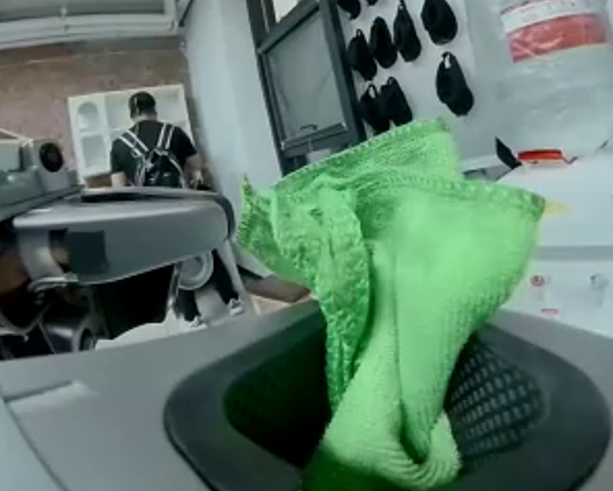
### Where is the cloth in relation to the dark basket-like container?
The cloth is partly in the dark container, with its upper part sticking out above the rim.

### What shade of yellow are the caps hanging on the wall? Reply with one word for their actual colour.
Black

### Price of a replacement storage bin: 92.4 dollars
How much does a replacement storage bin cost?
A replacement storage bin costs 92.4 dollars.

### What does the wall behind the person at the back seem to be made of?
It seems to be made of brick.

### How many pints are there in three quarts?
Six pints

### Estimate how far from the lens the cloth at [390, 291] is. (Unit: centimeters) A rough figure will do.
9 cm.

